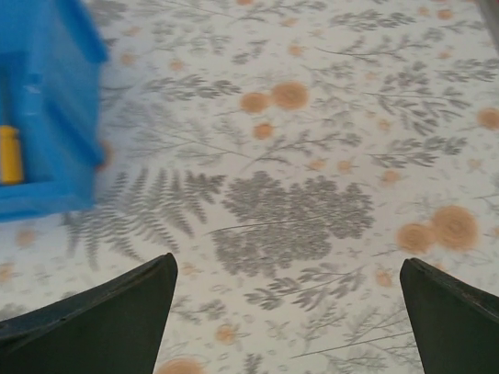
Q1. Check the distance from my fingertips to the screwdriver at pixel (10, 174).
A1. about 32.4 centimetres

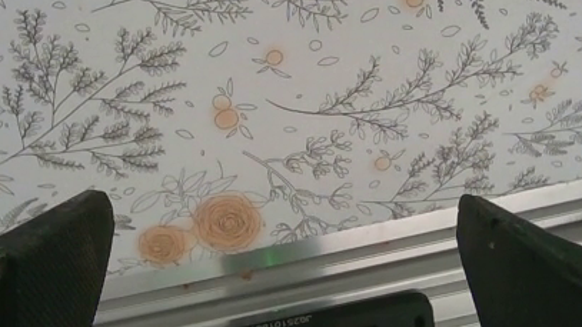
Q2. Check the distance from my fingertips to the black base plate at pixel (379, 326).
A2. about 24.1 centimetres

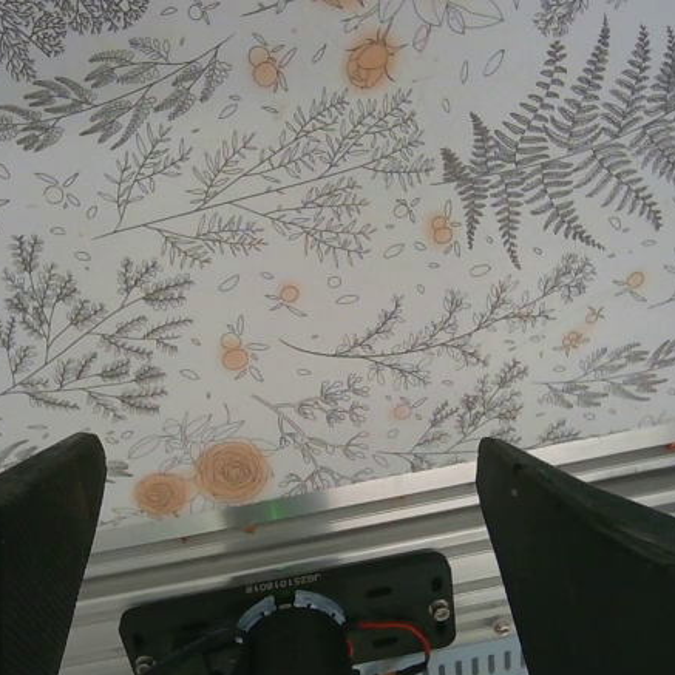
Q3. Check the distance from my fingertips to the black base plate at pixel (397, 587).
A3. about 24.3 centimetres

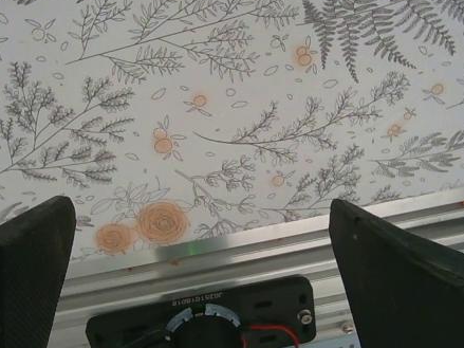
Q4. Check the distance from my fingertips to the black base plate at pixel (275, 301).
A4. about 24.3 centimetres

